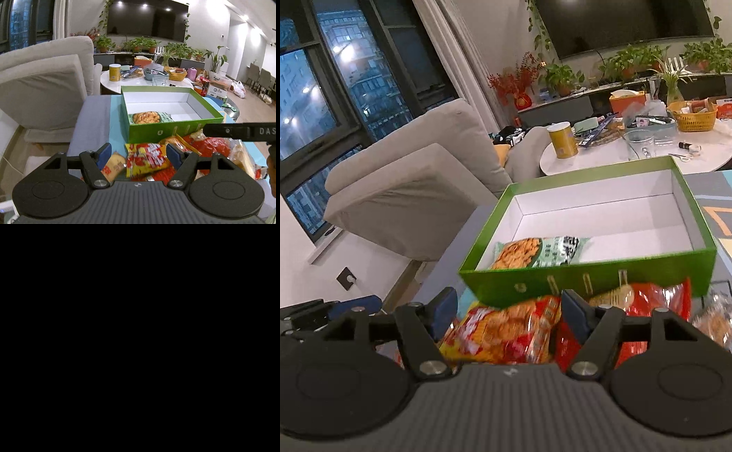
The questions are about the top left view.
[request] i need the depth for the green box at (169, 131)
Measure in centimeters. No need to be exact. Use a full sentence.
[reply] The distance between the lens and the green box at (169, 131) is 30 cm.
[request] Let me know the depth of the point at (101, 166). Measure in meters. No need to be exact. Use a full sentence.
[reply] The range from the camera to the point at (101, 166) is 0.10 m.
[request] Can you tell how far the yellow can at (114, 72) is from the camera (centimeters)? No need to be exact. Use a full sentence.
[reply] Measured from the camera, the yellow can at (114, 72) is 87 cm away.
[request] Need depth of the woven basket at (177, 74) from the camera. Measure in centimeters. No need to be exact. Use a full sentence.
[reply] From where the picture was taken, the woven basket at (177, 74) is about 98 cm away.
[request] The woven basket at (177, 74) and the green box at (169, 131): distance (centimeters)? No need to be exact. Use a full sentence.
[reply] From the woven basket at (177, 74) to the green box at (169, 131) it is 82 cm.
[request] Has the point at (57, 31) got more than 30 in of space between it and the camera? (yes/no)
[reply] Yes.
